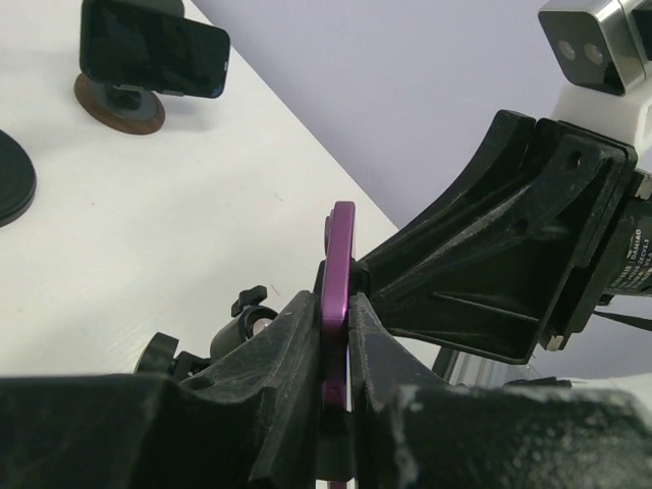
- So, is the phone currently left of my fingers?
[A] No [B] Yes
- [B] Yes
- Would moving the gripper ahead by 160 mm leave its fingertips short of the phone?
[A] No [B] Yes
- [B] Yes
